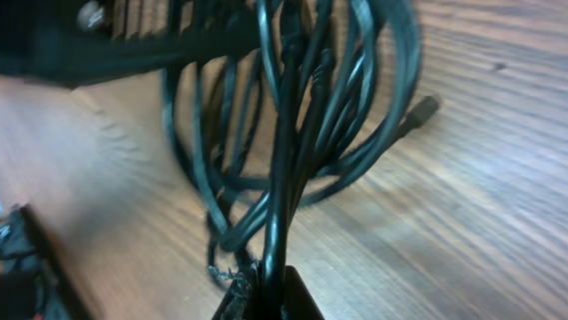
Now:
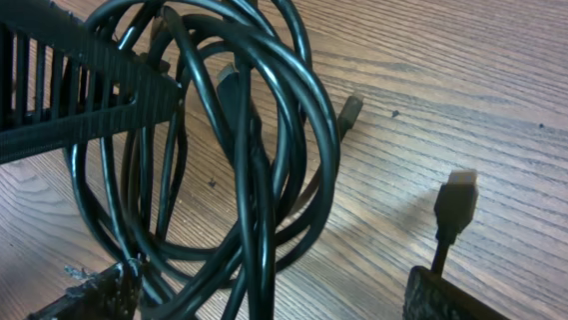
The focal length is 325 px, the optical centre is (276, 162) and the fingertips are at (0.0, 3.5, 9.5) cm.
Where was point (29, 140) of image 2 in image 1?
[143, 51]
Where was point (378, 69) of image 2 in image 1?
[483, 14]
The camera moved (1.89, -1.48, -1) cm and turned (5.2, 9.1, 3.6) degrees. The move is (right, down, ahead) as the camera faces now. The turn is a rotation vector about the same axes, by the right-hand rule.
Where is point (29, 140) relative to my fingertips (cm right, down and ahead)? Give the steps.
Same point in image 1: (143, 51)
Lens distortion: small
Without the rotation = (143, 51) rotated by (-5.2, -9.1, -3.6) degrees = (76, 86)
Parallax in y = 86 - 140 = -54 px
Pixels from centre = 86 - 162 = -76 px
Depth = (focal length · move down - pixels from centre · move ahead) / parallax = (325 · (-1.48) - (-76) · (-1)) / (-54) = (-481 - 76) / (-54) = -557 / (-54) = 10.3 cm
Right of the camera = (x - centre x) · depth / focal length = (29 - 276) · 10.3 / 325 = -7.8 cm
Down from the camera = (y - centre y) · depth / focal length = (140 - 162) · 10.3 / 325 = -0.7 cm
From the fingertips = (right, down, depth) - fingertips = (-7.8, -0.7, 10.3) - (0.0, 3.5, 9.5) = (-7.8, -4.2, 0.8) cm
Would closing now pinch that exact spot? no
